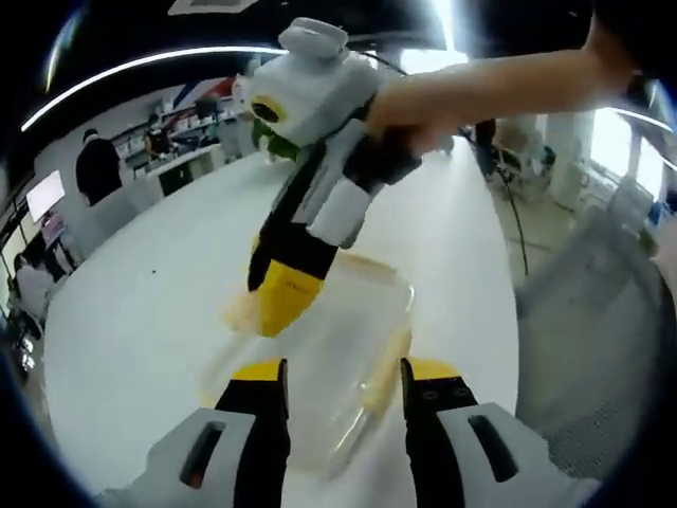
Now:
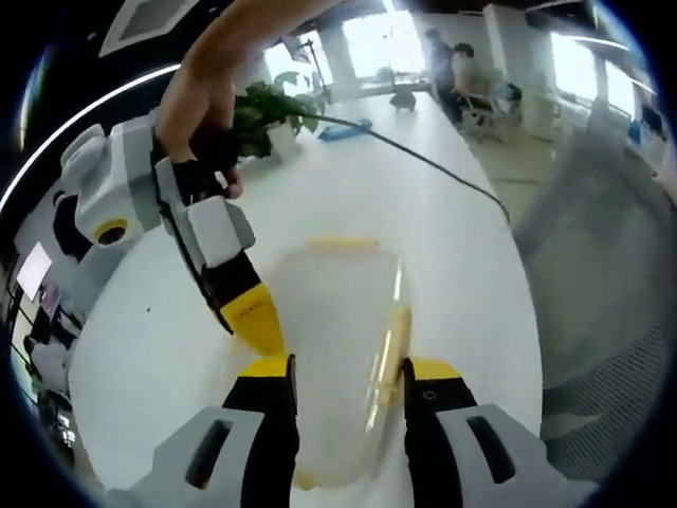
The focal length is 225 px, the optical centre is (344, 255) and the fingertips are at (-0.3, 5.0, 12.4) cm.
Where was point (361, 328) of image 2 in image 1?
[363, 342]
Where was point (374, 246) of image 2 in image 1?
[392, 273]
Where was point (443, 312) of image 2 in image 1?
[439, 344]
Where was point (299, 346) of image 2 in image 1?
[297, 349]
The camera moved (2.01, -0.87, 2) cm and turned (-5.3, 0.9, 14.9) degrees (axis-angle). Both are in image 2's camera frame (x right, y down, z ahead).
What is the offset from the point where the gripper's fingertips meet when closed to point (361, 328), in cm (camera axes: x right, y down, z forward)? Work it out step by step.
In image 1: (363, 342)
Lens distortion: too large to triangulate
Depth ≈ 20.4 cm
Right of the camera ≈ 1.5 cm
Down from the camera ≈ 6.9 cm
From the fingertips = (right, down, depth) - fingertips = (1.5, 6.9, 20.4) - (-0.3, 5.0, 12.4) = (1.8, 1.9, 8.0) cm
Between the fingers? no
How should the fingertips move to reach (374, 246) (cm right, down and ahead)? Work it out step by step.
In image 1: (392, 273)
Lens distortion: too large to triangulate
Depth ≈ 27.6 cm
Right of the camera = (x - centre x) · depth / focal length = (374 - 344) · 27.6 / 225 = 3.7 cm
Down from the camera = (y - centre y) · depth / focal length = (246 - 255) · 27.6 / 225 = -1.1 cm
From the fingertips = (right, down, depth) - fingertips = (3.7, -1.1, 27.6) - (-0.3, 5.0, 12.4) = (4.0, -6.1, 15.2) cm
Between the fingers? no
